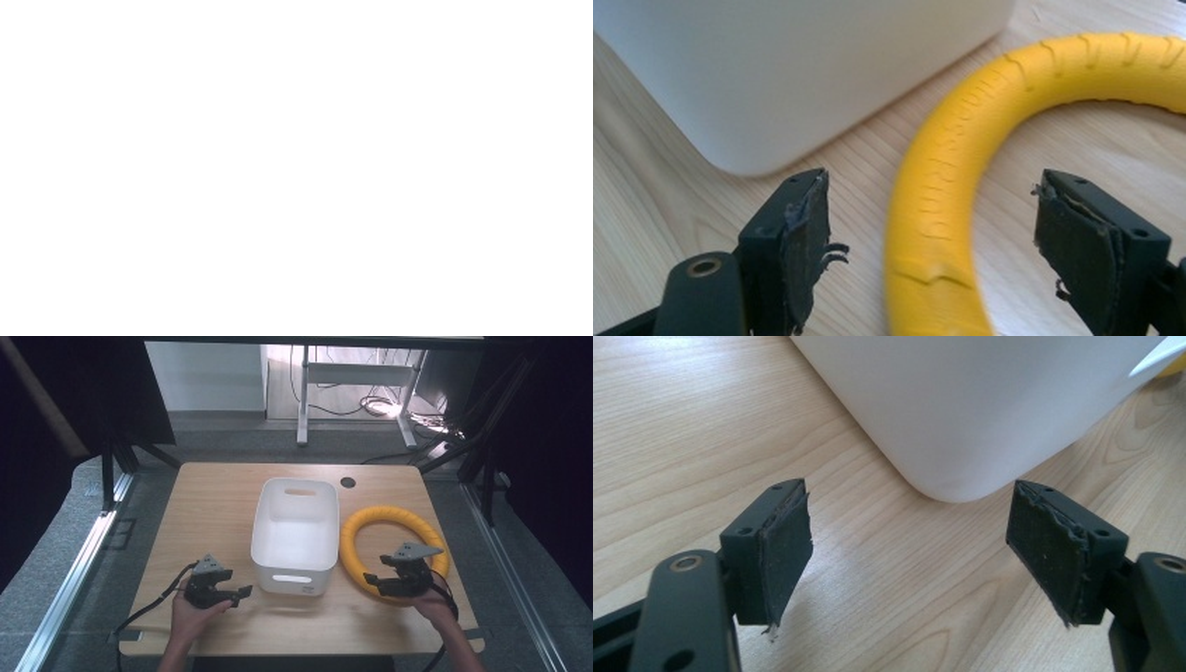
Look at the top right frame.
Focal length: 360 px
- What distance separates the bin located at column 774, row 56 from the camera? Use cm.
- 15 cm
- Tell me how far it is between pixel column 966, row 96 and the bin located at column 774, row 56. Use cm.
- 10 cm
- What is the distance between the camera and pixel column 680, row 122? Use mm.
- 168 mm
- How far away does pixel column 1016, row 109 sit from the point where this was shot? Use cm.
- 20 cm
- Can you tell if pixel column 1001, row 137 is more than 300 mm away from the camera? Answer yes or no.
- No
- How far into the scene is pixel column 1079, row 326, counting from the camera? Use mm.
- 164 mm
